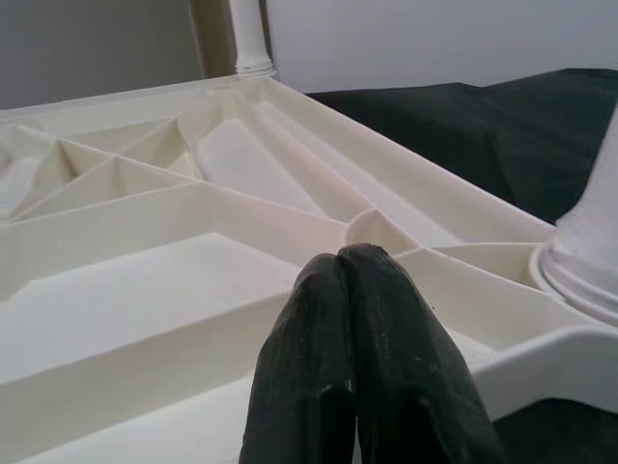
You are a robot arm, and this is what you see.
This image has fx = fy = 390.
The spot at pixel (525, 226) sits one hundred forty millimetres from the camera.
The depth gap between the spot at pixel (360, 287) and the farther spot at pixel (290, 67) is four hundred eighty-three millimetres.
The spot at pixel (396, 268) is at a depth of seventy-nine millimetres.
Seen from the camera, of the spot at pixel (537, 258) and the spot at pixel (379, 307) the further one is the spot at pixel (537, 258).
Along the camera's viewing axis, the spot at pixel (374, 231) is one hundred fifty-six millimetres out.
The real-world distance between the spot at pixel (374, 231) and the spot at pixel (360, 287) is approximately eighty-seven millimetres.
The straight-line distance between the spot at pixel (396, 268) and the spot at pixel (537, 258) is sixty-eight millimetres.
